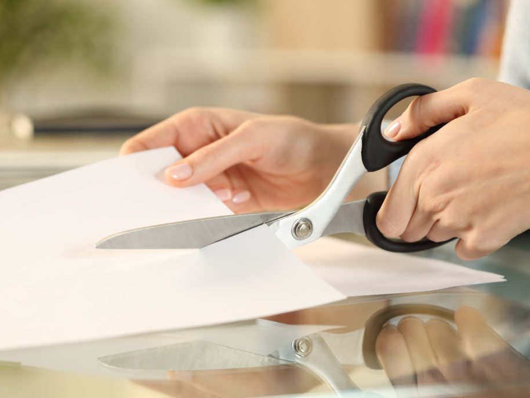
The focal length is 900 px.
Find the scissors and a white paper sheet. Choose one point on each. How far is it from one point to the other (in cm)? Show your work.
Scissors: pixel (312, 214), depth ~ 52.2 cm
White paper sheet: pixel (384, 269), depth ~ 53.4 cm
Offset in the image plane ~ 5.5 cm
Depth offset = 53.4 - 52.2 = 1.2 cm
Straight-line distance = sqrt(offset in the image plane**2 + depth offset**2) = sqrt(5.5**2 + 1.2**2) = 5.6 cm
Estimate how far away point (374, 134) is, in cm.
53.3
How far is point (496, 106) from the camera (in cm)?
51.2
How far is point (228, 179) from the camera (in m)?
0.699
